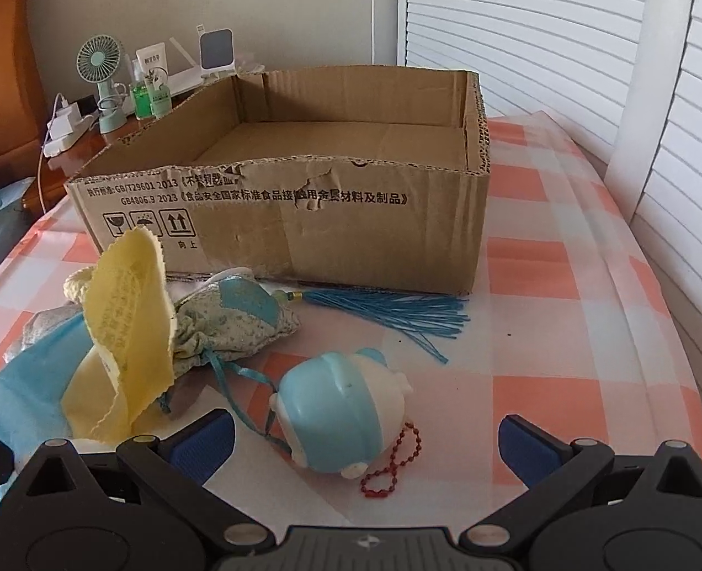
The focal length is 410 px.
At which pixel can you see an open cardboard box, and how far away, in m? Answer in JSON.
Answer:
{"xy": [294, 217], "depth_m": 0.201}

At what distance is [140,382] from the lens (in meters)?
0.14

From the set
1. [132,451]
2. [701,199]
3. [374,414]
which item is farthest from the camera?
[701,199]

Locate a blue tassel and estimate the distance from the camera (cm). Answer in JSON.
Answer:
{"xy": [380, 308], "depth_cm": 22.0}

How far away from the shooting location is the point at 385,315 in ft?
0.71

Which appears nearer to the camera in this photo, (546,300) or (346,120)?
(546,300)

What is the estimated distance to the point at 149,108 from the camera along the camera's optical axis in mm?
702

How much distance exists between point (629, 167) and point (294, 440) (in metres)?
0.37

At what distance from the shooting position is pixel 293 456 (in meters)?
0.14

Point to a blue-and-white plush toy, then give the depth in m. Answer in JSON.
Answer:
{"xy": [344, 411], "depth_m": 0.133}

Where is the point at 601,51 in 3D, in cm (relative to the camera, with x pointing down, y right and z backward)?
(-26.3, 26.6, -33.2)

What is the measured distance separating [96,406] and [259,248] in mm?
118

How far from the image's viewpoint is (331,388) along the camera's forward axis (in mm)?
137

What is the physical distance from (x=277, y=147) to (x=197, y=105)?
0.297 ft

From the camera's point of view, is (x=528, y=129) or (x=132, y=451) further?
(x=528, y=129)

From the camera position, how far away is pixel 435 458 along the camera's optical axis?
15.6 cm

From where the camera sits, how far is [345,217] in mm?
195

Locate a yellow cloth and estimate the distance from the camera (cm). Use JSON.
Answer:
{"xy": [128, 317], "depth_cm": 14.1}

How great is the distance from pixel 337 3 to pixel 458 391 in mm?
985

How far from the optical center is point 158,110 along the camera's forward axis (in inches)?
25.85

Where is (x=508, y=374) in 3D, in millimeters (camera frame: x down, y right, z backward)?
(41, 75, -183)
